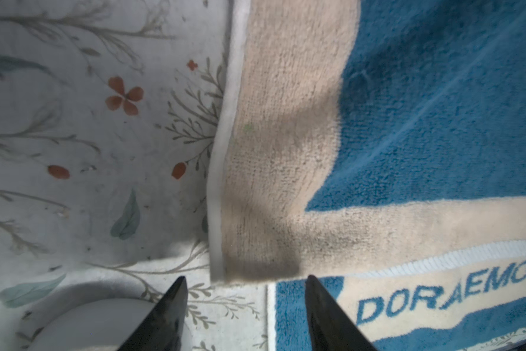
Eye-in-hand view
How much reach is still needed along the approach axis to get level with the towel seen at (415, 194) in cm?
2.8
Is the towel seen at (415, 194) leftwards compared to the claw? Reply YES or NO.
NO.
image from the wrist: is it up or down to get on the towel seen at (415, 194)
up
